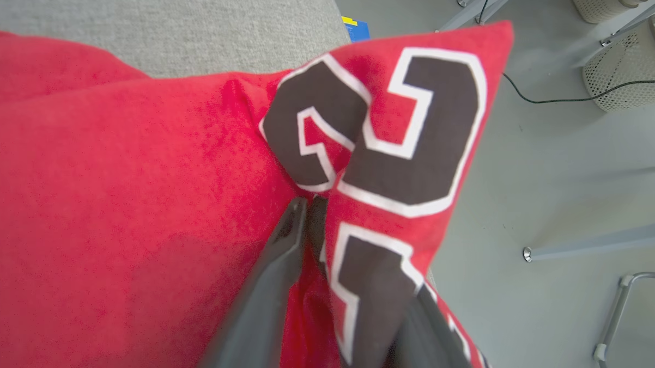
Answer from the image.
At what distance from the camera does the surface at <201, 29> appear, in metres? It's roughly 0.14 m from the lens.
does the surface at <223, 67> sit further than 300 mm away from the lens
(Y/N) N
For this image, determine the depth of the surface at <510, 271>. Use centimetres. That's 83 cm.
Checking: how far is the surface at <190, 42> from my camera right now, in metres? 0.14 m from the camera.
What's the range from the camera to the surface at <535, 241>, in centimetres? The surface at <535, 241> sits about 89 cm away.
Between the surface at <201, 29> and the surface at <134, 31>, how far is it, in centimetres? Estimated: 3 cm.
